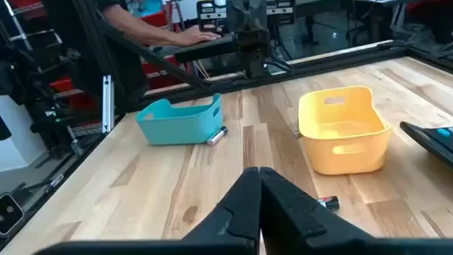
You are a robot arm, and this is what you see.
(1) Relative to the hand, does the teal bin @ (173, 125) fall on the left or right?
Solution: Left.
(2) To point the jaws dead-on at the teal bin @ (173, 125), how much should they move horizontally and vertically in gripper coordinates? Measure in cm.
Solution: 12 cm left, then 12 cm down.
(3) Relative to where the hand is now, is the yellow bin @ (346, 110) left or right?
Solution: Right.
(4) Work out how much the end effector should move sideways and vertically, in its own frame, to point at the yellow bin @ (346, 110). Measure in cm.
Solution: 16 cm right, then 7 cm down.
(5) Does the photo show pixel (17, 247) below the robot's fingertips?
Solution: Yes.
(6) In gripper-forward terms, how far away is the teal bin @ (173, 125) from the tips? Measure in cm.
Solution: 38 cm.
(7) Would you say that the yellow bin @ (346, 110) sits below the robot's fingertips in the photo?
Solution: No.
